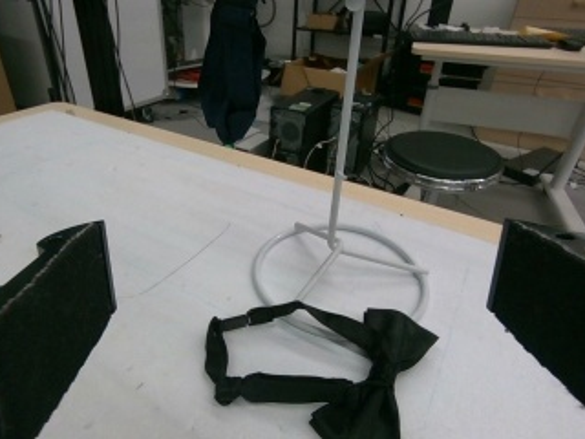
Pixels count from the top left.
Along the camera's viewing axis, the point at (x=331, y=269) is 32.9cm out.
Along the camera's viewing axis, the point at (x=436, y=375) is 25.1cm out.
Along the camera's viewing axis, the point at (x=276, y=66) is 312.5cm out.
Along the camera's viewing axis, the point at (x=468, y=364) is 26.0cm out.
